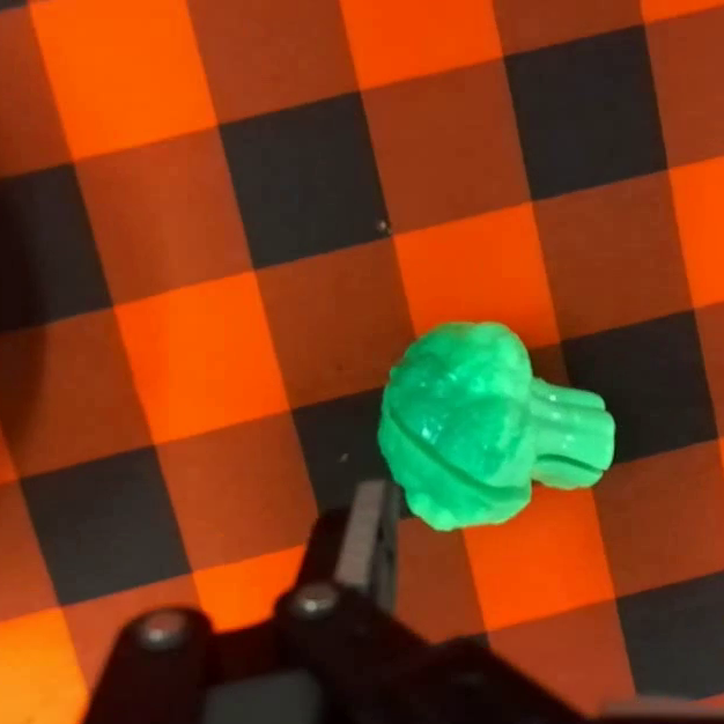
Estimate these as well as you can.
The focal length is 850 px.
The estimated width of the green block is 5 centimeters.
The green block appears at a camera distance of 21 centimeters.
